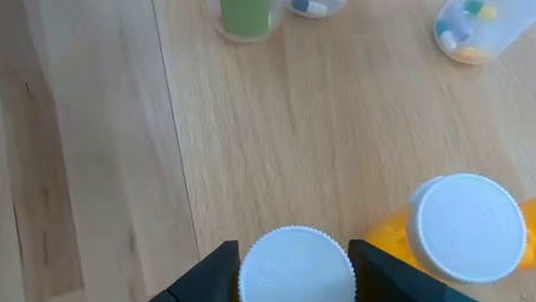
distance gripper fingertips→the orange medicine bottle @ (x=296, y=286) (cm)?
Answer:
2.3 cm
